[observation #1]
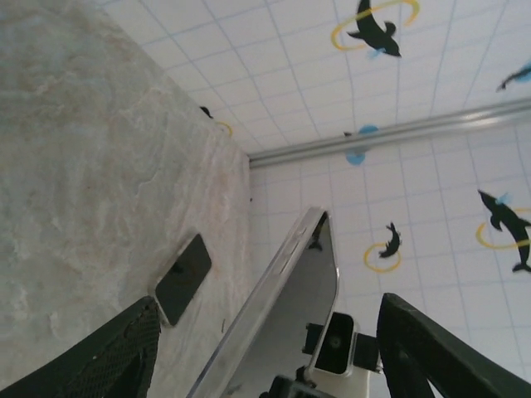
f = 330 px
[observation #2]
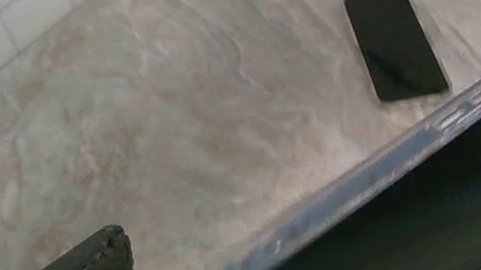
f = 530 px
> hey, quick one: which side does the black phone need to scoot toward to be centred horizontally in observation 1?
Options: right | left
right
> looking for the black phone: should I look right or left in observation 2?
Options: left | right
right
